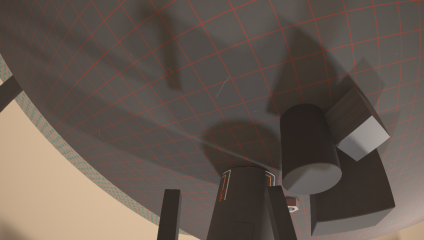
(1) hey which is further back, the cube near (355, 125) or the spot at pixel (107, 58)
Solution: The spot at pixel (107, 58).
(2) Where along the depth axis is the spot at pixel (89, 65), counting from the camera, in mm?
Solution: Around 156 millimeters.
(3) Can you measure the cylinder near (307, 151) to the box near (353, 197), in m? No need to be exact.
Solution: Around 0.08 meters.
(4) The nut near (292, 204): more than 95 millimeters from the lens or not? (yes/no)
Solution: Yes.
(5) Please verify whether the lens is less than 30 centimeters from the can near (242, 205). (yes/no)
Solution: Yes.
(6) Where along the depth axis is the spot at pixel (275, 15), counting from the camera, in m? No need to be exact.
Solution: Around 0.10 meters.
